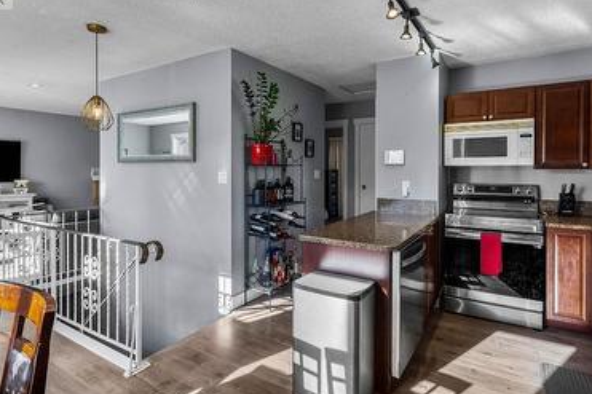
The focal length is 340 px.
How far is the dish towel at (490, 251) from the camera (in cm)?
280.3
